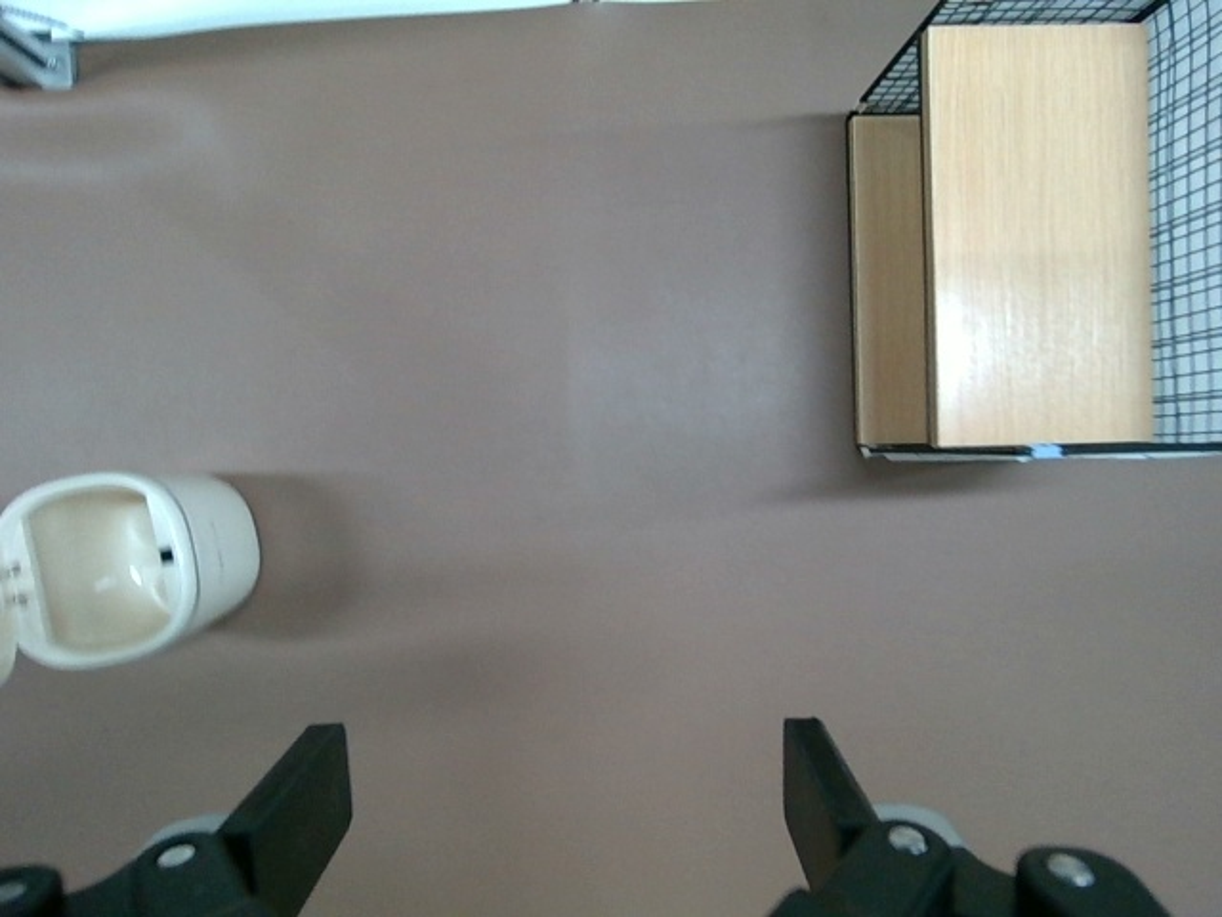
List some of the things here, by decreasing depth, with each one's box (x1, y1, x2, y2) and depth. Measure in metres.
light wooden board: [850, 117, 928, 445], 0.630 m
white plastic container: [0, 474, 260, 684], 0.513 m
light wooden board: [922, 25, 1153, 447], 0.493 m

